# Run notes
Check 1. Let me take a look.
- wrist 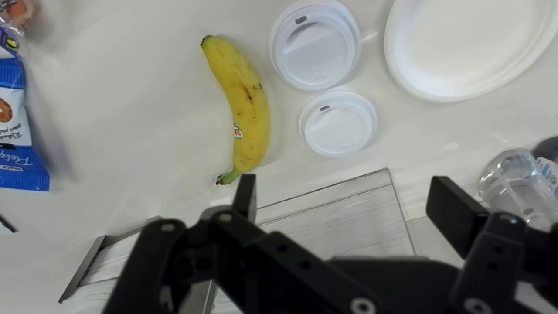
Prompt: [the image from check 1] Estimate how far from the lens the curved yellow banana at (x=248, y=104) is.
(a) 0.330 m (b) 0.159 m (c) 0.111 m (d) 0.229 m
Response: a

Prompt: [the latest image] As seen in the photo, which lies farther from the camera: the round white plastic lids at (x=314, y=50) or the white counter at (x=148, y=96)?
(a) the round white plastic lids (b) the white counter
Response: b

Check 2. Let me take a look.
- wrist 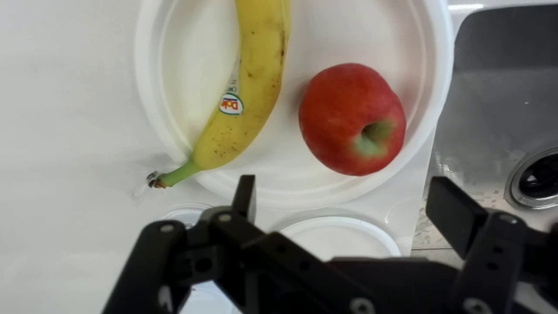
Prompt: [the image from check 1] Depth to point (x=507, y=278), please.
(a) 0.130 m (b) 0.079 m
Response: b

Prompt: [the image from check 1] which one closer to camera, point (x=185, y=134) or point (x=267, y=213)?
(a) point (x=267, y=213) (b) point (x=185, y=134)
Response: b

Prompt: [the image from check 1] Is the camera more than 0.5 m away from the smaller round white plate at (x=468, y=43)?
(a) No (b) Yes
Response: a

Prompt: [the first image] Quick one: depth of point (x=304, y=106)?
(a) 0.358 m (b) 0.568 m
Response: a

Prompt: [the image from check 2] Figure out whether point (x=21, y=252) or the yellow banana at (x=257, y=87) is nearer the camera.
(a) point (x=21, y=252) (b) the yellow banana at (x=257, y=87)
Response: b

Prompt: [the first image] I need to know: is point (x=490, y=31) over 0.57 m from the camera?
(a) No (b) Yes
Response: a

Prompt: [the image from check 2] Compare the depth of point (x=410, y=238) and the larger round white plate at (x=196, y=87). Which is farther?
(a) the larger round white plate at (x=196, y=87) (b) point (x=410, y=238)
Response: b

